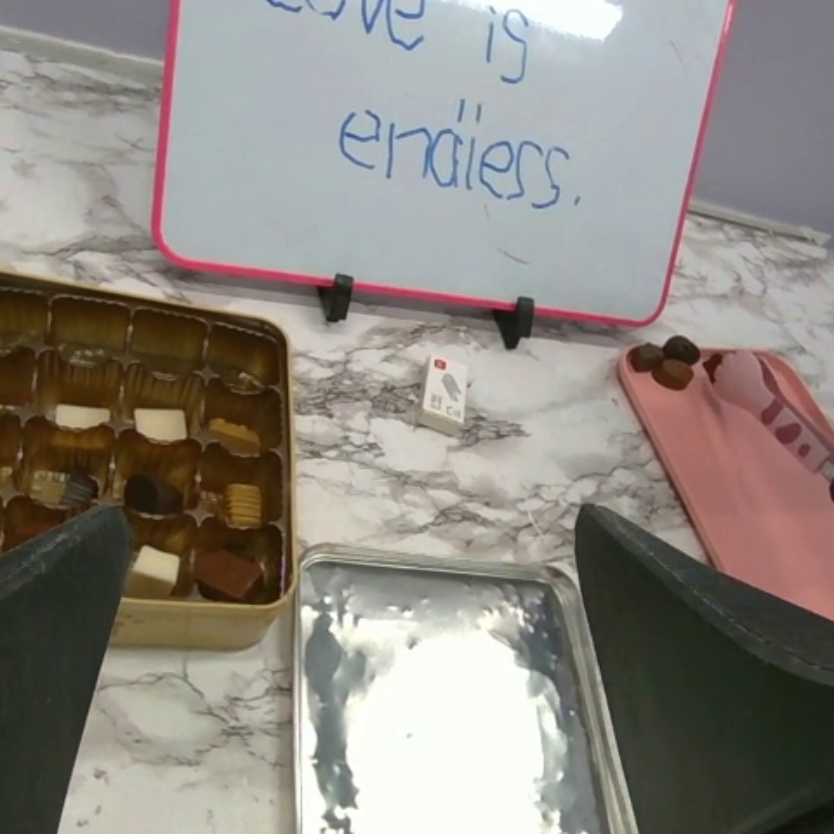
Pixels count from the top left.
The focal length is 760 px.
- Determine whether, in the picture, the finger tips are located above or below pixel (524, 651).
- above
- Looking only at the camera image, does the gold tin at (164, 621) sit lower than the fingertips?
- yes
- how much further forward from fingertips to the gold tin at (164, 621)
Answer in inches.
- ~2.9 in
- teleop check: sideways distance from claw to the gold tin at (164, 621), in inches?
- 3.7 in left
